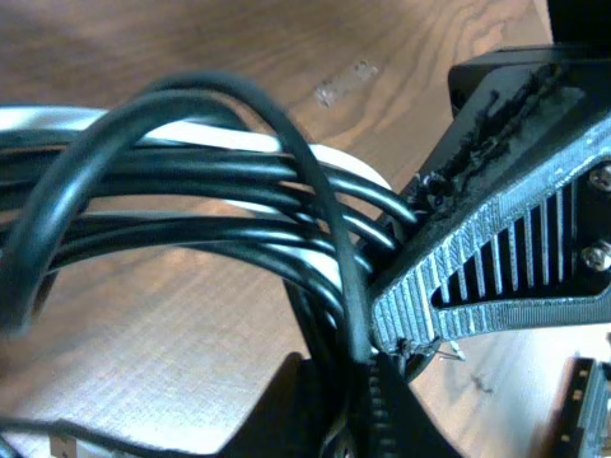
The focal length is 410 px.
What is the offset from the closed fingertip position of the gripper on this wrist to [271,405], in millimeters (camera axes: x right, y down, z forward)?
(-13, -5, -26)

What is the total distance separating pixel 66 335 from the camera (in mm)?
186

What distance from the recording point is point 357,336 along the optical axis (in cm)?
8.0

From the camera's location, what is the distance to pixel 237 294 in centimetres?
23.8

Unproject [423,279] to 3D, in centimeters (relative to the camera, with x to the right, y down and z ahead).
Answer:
(2.4, 1.0, 8.3)

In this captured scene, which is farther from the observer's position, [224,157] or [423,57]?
[423,57]

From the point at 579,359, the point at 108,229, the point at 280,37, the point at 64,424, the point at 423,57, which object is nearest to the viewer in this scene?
the point at 108,229

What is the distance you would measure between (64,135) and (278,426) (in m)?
0.062

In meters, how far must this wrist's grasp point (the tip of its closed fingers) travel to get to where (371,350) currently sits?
0.017

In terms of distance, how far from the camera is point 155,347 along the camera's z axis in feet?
0.680

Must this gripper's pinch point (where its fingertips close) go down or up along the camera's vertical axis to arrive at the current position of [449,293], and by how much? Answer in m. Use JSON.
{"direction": "up", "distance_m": 0.019}

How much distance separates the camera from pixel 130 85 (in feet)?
0.730

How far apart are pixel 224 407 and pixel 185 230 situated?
0.171m

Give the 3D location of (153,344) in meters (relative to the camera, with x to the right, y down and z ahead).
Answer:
(-0.073, 0.056, 0.207)

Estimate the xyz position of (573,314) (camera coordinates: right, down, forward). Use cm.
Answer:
(6.5, 2.1, 9.4)

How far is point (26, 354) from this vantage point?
0.177 meters

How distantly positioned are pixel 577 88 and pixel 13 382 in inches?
8.51

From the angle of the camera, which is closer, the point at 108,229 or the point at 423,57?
the point at 108,229

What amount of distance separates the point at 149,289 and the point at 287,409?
16.1 cm

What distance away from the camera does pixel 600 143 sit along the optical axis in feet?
0.251

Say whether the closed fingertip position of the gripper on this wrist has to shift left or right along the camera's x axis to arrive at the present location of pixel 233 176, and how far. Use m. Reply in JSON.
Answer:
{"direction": "left", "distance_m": 0.021}

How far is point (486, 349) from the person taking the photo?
1.247ft

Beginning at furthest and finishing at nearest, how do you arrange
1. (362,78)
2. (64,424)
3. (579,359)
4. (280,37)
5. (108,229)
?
(579,359) > (362,78) > (280,37) > (64,424) > (108,229)

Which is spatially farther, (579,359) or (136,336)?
(579,359)

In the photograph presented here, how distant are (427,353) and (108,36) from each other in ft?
0.726

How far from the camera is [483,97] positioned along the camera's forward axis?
10.8cm

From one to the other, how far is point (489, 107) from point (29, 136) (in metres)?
0.099
